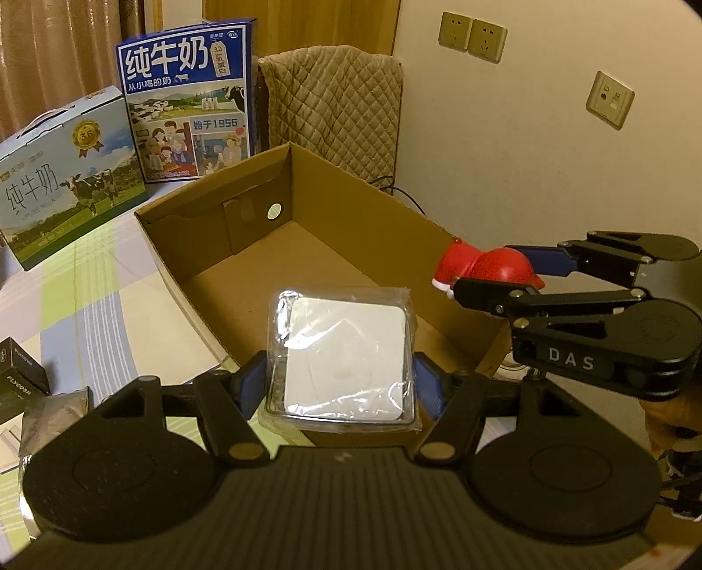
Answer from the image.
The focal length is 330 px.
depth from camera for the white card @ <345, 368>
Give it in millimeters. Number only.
132
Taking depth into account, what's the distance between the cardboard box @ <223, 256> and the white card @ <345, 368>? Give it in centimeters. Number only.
33.5
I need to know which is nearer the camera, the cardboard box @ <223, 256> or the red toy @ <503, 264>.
red toy
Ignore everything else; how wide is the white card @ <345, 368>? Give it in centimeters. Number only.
4.9
